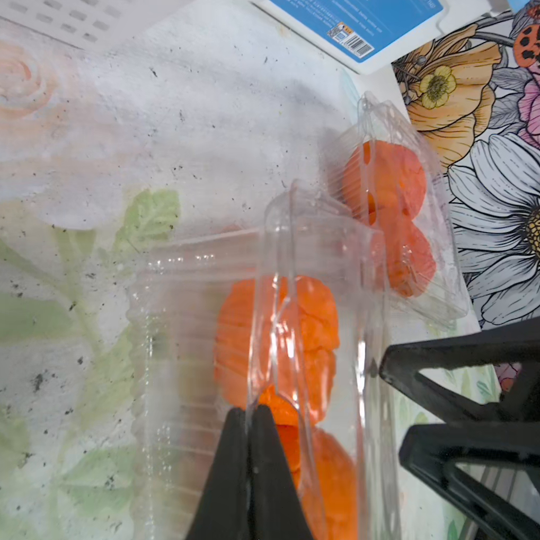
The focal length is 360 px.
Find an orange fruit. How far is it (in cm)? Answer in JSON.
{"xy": [396, 186], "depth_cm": 29.2}
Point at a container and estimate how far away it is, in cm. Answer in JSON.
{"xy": [169, 437], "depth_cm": 16.8}
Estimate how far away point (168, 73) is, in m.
0.23
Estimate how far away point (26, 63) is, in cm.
17.0
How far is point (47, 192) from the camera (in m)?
0.16
